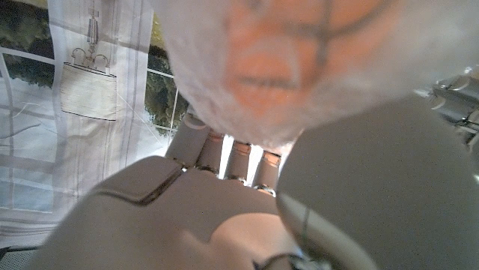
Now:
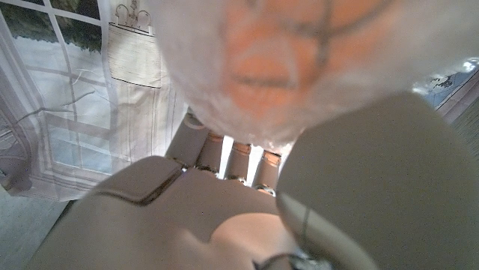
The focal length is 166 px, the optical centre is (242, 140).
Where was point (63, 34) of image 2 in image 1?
[9, 69]
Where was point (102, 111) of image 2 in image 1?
[47, 144]
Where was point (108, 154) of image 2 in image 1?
[50, 190]
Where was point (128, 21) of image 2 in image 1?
[84, 62]
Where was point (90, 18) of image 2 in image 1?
[43, 57]
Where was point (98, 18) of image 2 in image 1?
[52, 57]
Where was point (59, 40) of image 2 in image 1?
[3, 75]
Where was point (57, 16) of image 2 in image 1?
[5, 54]
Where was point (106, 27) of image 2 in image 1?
[60, 66]
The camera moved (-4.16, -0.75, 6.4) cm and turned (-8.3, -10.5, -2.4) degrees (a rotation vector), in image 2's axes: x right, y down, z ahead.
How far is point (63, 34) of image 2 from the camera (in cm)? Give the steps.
In image 1: (9, 69)
Lens distortion: small, but non-square pixels can throw off triangulation
Depth by eye: about 35.5 cm
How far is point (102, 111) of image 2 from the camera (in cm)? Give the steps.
In image 1: (47, 144)
Lens distortion: small
Corrected for the turn = (47, 144) rotated by (8.3, 10.5, 2.4) degrees = (106, 115)
Shift in x = 106 - 102 = 4 px, too small to triangulate
Depth by eye: about 43.0 cm
